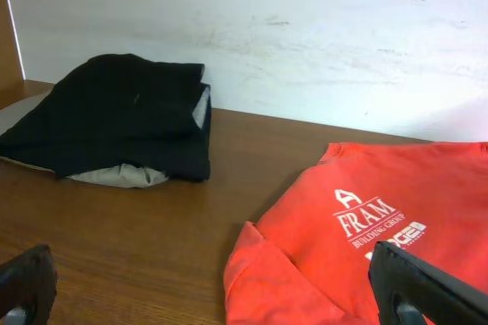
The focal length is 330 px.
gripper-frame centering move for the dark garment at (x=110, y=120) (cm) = 14.6 left; 9.5 down
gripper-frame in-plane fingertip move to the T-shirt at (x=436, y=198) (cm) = 29.0 right; 17.7 down
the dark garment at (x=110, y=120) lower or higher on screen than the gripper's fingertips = higher
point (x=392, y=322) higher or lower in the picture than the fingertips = lower
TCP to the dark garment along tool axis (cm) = 34.9
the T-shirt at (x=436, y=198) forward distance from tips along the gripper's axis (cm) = 28.1
